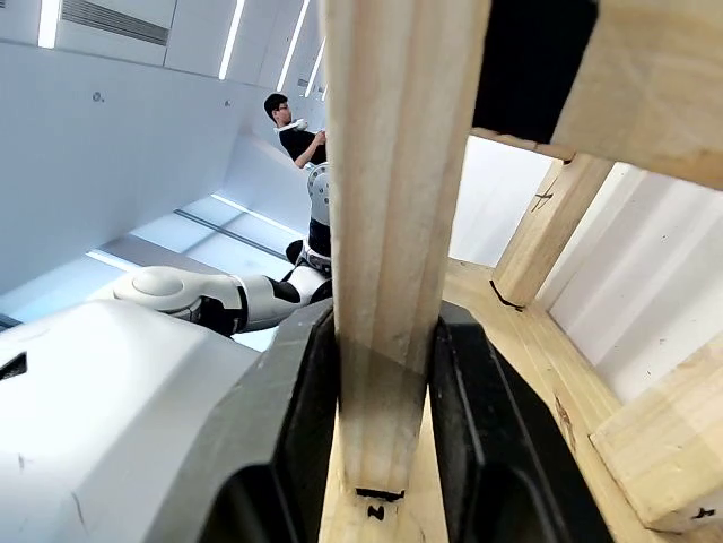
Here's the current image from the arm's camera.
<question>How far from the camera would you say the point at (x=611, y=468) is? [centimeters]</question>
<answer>15.2 cm, roughly.</answer>
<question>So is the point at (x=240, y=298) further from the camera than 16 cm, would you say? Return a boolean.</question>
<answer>True</answer>
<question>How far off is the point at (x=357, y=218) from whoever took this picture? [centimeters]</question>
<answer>Its depth is about 6.6 cm.</answer>
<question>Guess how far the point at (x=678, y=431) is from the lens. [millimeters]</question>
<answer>It's about 132 mm away.</answer>
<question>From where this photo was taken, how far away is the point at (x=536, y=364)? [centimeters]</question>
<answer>21.6 cm.</answer>
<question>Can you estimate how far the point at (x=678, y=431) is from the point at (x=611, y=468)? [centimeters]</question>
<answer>Around 3.4 cm.</answer>
